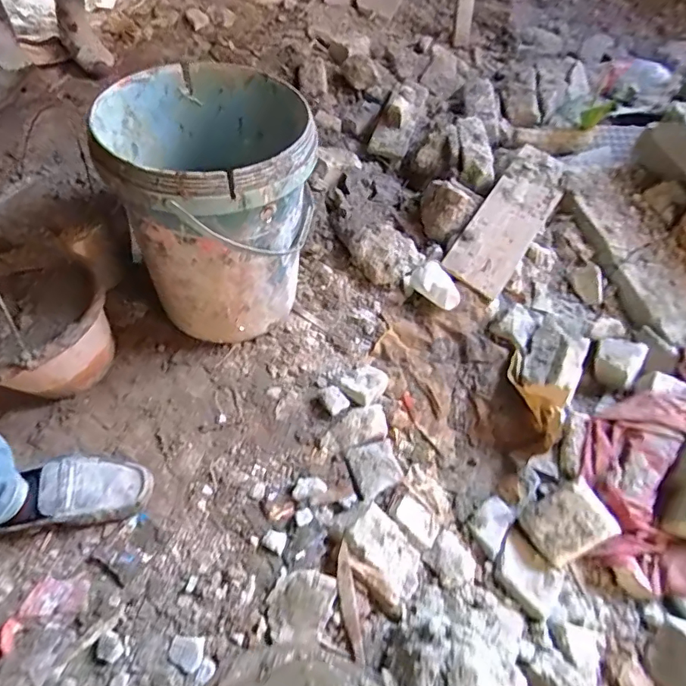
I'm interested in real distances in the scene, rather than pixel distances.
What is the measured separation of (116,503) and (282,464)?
25.3 cm

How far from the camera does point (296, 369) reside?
2.936 ft

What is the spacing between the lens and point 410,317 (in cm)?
96.6

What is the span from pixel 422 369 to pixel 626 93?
929 mm

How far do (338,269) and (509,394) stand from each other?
0.429 meters

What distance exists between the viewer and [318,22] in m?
1.630

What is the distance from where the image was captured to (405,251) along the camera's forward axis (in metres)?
1.007

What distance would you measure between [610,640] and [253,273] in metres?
0.752

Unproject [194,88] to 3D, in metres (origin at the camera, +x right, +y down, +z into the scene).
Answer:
(-0.247, -0.422, 0.815)

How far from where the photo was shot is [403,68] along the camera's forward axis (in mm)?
1458

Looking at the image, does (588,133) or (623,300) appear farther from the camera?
(588,133)

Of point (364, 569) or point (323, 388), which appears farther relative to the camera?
point (323, 388)

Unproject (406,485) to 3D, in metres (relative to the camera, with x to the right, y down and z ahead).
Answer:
(0.099, 0.224, 0.773)

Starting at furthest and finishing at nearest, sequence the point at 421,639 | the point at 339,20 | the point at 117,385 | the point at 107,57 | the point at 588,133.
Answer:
the point at 339,20 → the point at 107,57 → the point at 588,133 → the point at 117,385 → the point at 421,639

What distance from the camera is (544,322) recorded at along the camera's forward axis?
0.946 m

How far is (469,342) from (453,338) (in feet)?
0.105

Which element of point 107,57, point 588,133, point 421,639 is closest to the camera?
point 421,639

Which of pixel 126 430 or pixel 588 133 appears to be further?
pixel 588 133

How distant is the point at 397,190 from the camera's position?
1175 millimetres

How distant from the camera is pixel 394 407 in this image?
858 millimetres

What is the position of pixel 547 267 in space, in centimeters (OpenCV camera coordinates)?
(42.1, -15.5, 101.5)

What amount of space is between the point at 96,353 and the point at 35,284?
0.145 metres

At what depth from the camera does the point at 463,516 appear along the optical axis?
78.0 centimetres
